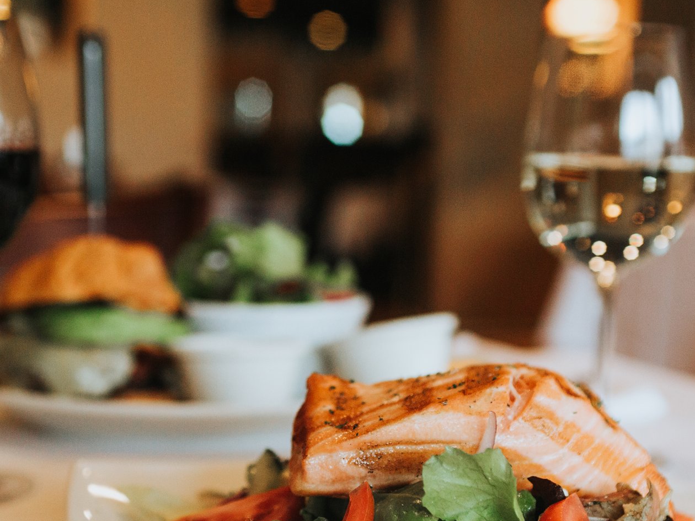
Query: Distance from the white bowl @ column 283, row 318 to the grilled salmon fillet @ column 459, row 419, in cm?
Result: 34.6 centimetres
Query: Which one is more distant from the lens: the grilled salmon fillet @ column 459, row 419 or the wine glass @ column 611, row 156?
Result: the wine glass
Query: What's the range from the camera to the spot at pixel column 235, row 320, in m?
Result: 0.807 metres
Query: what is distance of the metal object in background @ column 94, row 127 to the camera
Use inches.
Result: 30.1 inches
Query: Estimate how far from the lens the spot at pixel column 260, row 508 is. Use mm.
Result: 499 millimetres
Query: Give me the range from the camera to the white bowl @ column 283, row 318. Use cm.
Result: 81.0 centimetres
